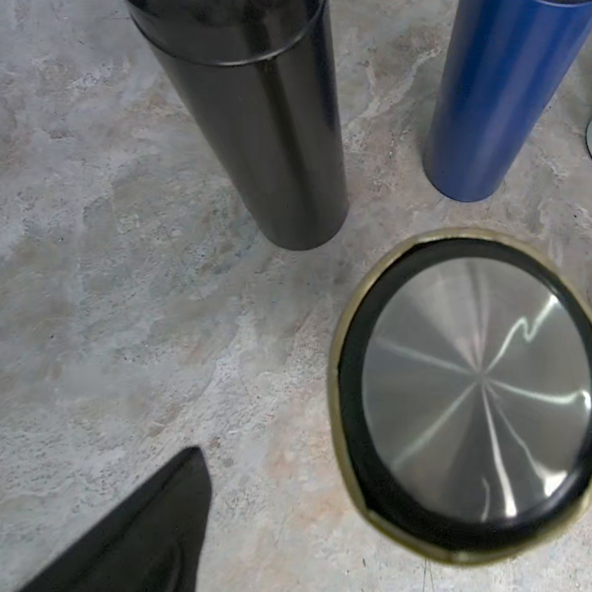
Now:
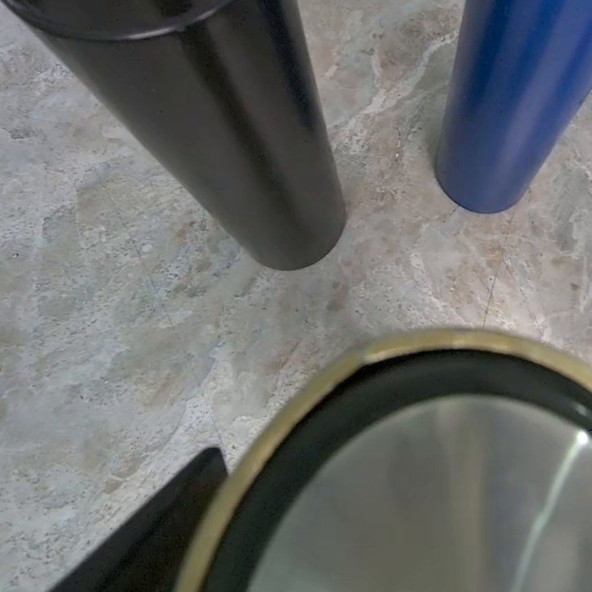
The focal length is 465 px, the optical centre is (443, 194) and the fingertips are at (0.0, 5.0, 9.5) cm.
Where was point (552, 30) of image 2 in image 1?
[519, 56]
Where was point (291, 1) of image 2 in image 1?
[329, 36]
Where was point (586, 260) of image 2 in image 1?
[551, 241]
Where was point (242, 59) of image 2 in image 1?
[293, 79]
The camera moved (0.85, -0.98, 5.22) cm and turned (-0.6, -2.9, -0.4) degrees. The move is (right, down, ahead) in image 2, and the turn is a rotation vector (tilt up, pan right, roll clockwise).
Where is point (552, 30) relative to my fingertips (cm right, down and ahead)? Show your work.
Match in image 1: (519, 56)
Lens distortion: small
Without the rotation = (519, 56) rotated by (0.6, 2.9, 0.4) degrees = (545, 50)
Shift in y = 50 − 30 = 20 px
Pixels from centre = 50 − 194 = -144 px
Depth = (focal length × move down − pixels from centre × move ahead) / shift = (465 × (-0.98) − (-144) × 5.22) / 20 = (-455.7 − (-751.68)) / 20 = 295.98 / 20 = 14.8 cm
Right of the camera ≈ 3.5 cm
Down from the camera ≈ -4.9 cm
Offset = (right, down, depth) − fingertips = (3.5, -4.9, 14.8) − (0.0, 5.0, 9.5) = (3.5, -9.9, 5.3) cm
Is that point where the fingertips would close? no
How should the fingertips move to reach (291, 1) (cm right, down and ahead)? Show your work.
Match in image 1: (329, 36)
Lens distortion: small
Without the rotation = (329, 36) rotated by (0.6, 2.9, 0.4) degrees = (354, 32)
Shift in x = 354 − 291 = 63 px
Pixels from centre = 354 − 443 = -89 px
Depth = (focal length × move right − pixels from centre × move ahead) / shift = (465 × 0.85 − (-89) × 5.22) / 63 = (395.25 − (-464.58)) / 63 = 859.83 / 63 = 13.6 cm
Right of the camera ≈ -4.5 cm
Down from the camera ≈ -5.4 cm
Offset = (right, down, depth) − fingertips = (-4.5, -5.4, 13.6) − (0.0, 5.0, 9.5) = (-4.5, -10.4, 4.1) cm
Is that point where the fingertips would close? no
